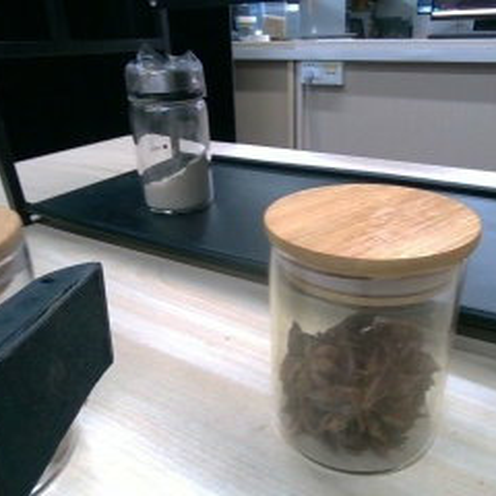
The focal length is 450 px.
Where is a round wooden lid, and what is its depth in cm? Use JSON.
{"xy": [358, 230], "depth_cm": 13.2}
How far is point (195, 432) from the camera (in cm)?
17.3
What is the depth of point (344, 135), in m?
1.774
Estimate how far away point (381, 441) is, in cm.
14.7
